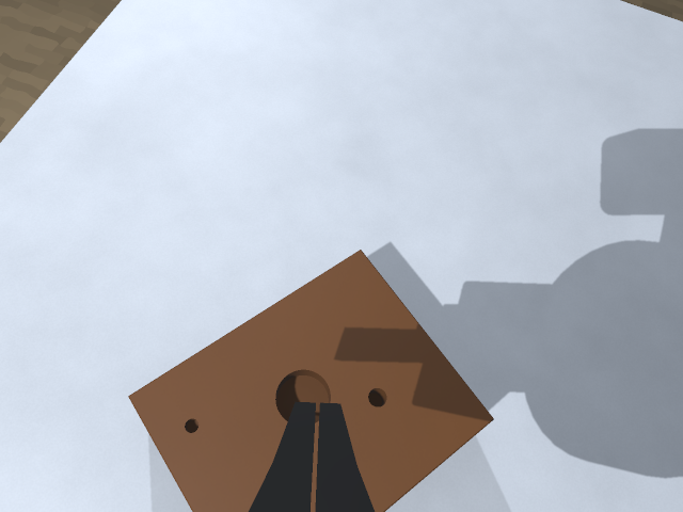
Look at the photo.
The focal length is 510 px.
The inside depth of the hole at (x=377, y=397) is 1 centimeter.
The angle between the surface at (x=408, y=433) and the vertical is 90°.
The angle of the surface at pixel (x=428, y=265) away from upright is 90°.
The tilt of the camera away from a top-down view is 25°.
